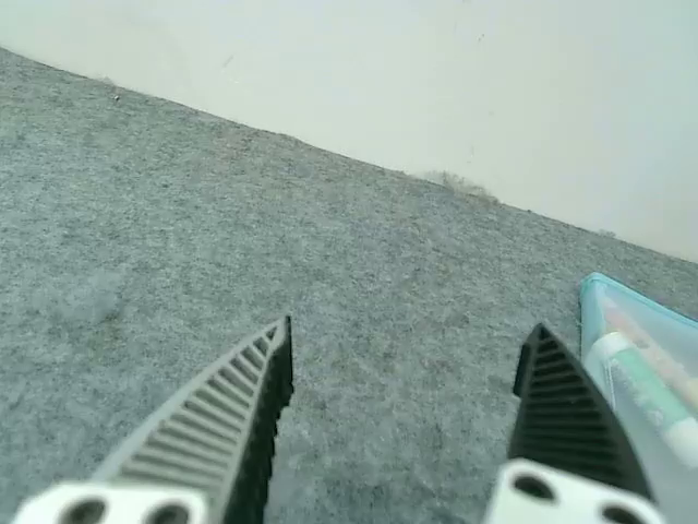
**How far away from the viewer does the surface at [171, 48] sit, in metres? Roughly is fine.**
0.37

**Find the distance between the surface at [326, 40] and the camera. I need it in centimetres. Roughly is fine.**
35

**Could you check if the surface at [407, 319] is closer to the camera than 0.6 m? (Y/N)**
Y.

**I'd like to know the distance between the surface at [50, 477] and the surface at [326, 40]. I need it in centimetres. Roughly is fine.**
31

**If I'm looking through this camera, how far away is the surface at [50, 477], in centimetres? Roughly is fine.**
17

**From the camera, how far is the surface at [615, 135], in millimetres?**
366

